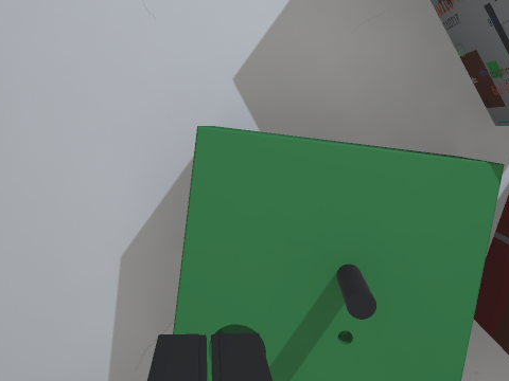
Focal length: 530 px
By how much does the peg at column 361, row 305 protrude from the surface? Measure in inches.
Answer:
1.0
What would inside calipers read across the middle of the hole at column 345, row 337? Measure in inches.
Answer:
0.2
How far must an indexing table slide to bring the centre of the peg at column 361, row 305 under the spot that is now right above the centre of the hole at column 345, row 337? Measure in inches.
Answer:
0.8
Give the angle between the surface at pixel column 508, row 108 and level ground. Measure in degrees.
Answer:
90
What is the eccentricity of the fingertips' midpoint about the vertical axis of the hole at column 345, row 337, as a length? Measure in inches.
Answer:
1.5
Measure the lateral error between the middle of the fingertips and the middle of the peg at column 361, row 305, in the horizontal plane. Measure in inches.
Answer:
1.3
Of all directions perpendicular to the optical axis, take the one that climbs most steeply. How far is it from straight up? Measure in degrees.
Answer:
82
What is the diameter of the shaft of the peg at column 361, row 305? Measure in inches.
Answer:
0.3
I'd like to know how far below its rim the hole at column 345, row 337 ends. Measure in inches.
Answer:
0.3
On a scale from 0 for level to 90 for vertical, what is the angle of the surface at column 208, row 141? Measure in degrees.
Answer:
0
